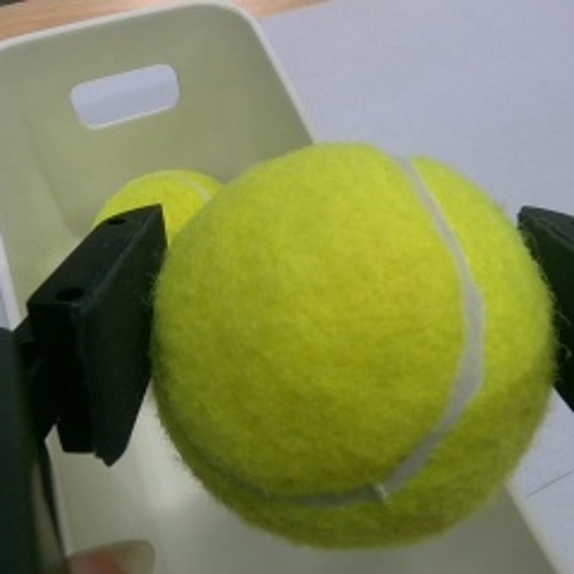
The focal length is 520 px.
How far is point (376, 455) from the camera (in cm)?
7.3
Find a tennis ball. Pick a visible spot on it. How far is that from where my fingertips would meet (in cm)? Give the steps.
Where the fingertips would meet: at (328, 264), depth ≈ 10.8 cm
Tennis ball: at (352, 340), depth ≈ 7.2 cm
Ahead = object depth − fingertip depth = 7.2 − 10.8 = -3.6 cm
Right of the fingertips ≈ 0.2 cm
Down from the fingertips ≈ 1.2 cm
Total distance = √(ahead² + right² + down²) = √((-3.6)² + 0.2² + 1.2²) = 3.8 cm
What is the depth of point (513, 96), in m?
0.31
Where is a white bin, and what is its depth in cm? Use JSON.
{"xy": [51, 161], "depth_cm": 20.7}
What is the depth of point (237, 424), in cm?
7.8
